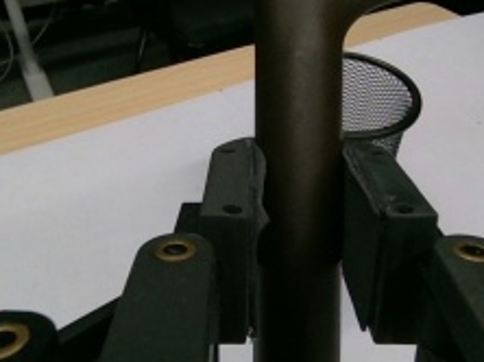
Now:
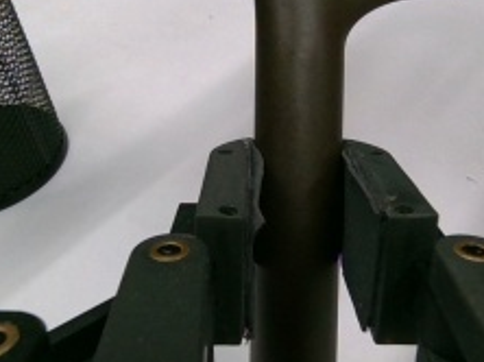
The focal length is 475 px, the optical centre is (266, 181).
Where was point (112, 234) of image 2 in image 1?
hidden
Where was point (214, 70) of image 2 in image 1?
out of view
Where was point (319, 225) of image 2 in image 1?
on the gripper
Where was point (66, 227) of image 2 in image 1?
hidden
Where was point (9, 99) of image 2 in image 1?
hidden
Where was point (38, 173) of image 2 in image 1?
hidden
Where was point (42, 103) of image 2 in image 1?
hidden
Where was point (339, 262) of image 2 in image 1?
on the gripper
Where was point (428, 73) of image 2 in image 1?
out of view
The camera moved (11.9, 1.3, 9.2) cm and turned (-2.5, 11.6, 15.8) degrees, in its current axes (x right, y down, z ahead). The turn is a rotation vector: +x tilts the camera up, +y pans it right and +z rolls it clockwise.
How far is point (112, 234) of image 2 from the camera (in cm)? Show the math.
Same point in image 1: hidden, so can't triangulate
Depth: about 21.0 cm
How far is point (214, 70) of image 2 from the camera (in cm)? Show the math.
Same point in image 1: out of view, so can't triangulate
Depth: about 30.2 cm
